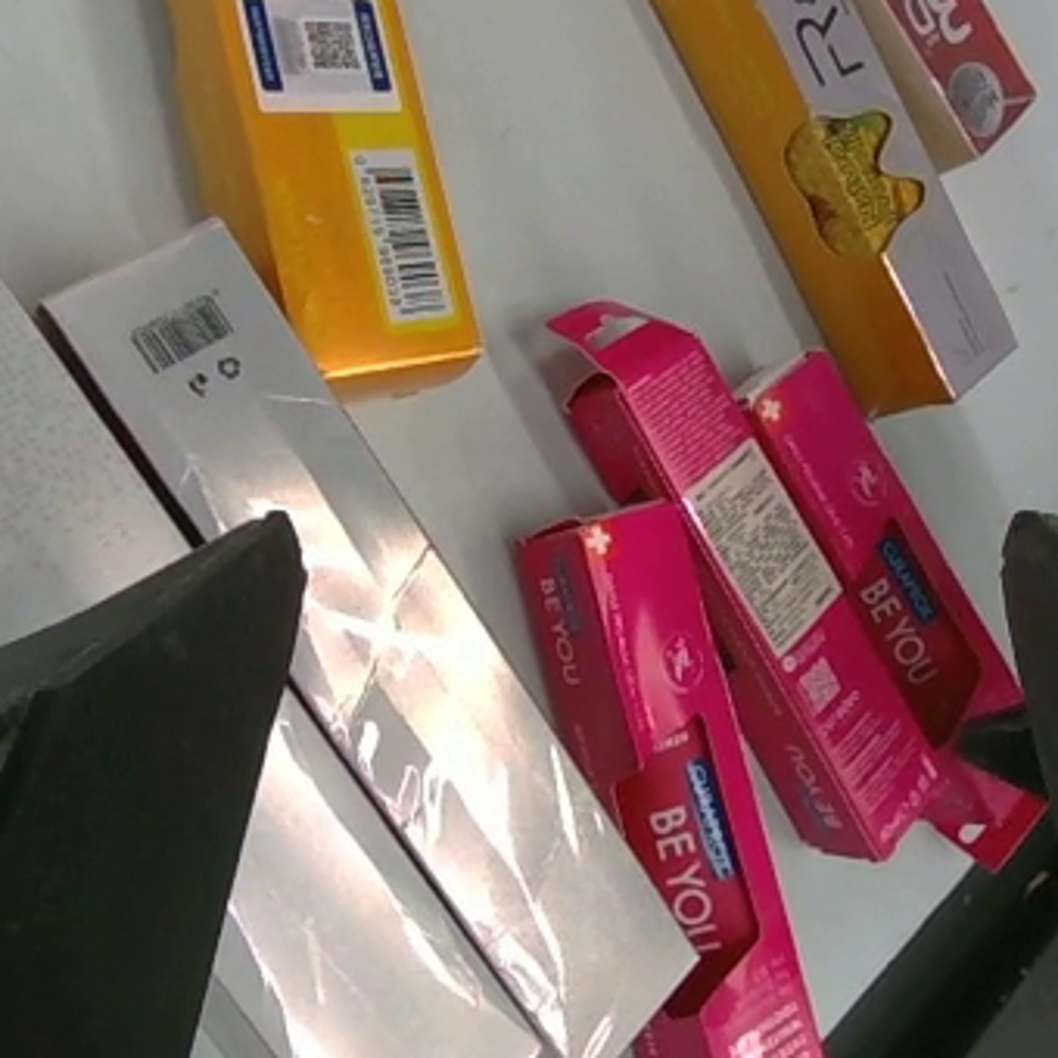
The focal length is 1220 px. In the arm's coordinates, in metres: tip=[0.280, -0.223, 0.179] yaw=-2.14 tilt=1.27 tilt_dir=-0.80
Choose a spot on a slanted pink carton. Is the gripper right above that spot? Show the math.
Slanted pink carton: pixel (826, 723)
Going straight down, the gripper lands at: (216, 660)
Gap right in the picture ≈ 0.162 m
Gap up in the picture ≈ -0.012 m
Picture right, in the arm's axes = (cos(yaw), sin(yaw)) = (cos(-2.14), sin(-2.14)) = (-0.539, -0.842)
Picture up, in the arm's axes = (-sin(yaw), cos(yaw)) = (0.842, -0.539)
Move = gap right · picture right + gap up · picture up = 0.162 · (-0.539, -0.842) + (-0.012) · (0.842, -0.539) = (-0.097, -0.130) m
Goal = tip + move = (0.280, -0.223) + (-0.097, -0.130) = (0.183, -0.353) m
Length of the move = √((-0.097)² + (-0.130)²) = 0.162 m
Lined up (within 0.02 m)? 0.162 ≥ 0.02, so no
